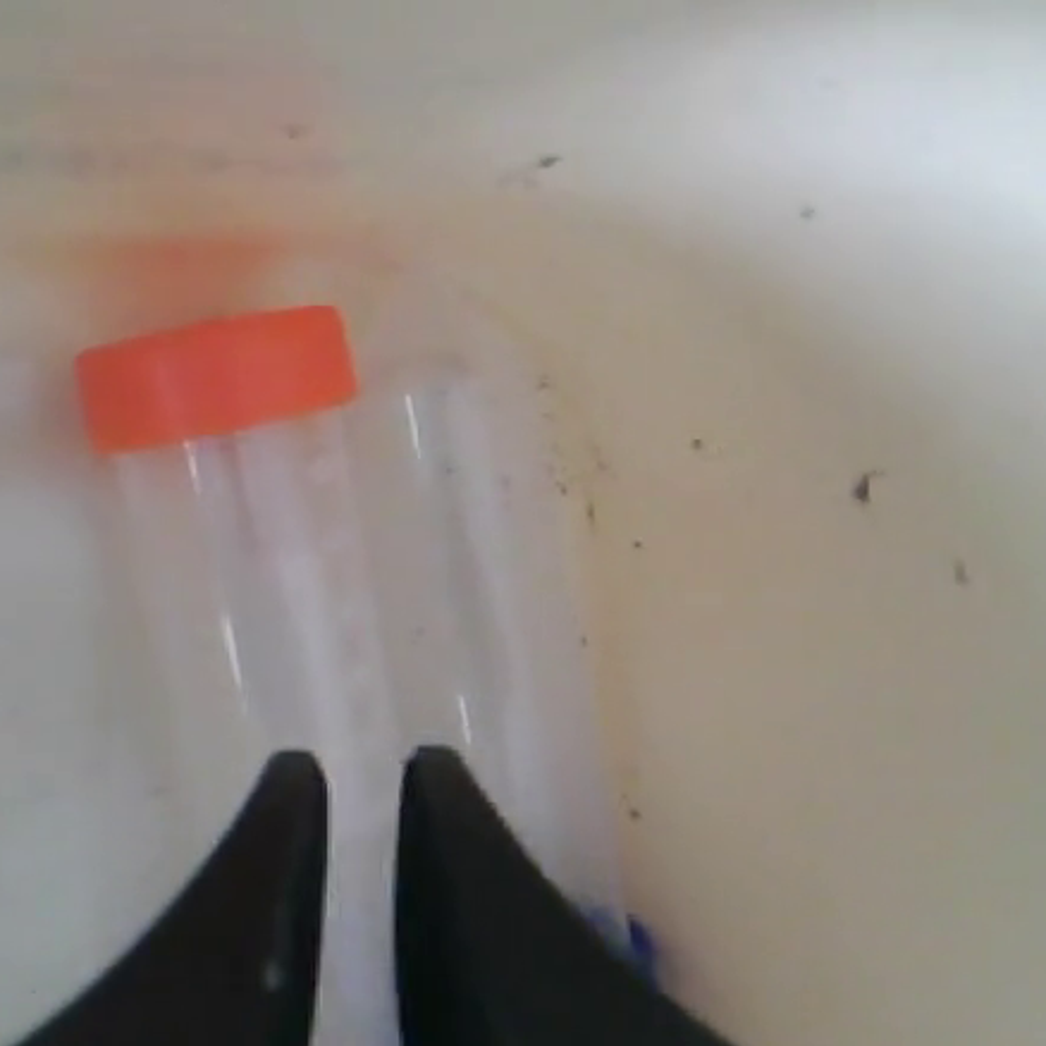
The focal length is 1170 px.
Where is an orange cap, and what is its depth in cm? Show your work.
Location: (223, 376)
Edges: (84, 409), (347, 346)
Apparent size = √((347 − 84)² + (409 − 346)²) = 270 px
True size ≈ 3.2 cm
Depth = focal length × true size / apparent size = 1170 × 3.2 / 270 = 13.9 cm
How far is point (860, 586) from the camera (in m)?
0.133
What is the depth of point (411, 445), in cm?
17.5
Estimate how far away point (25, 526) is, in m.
0.155
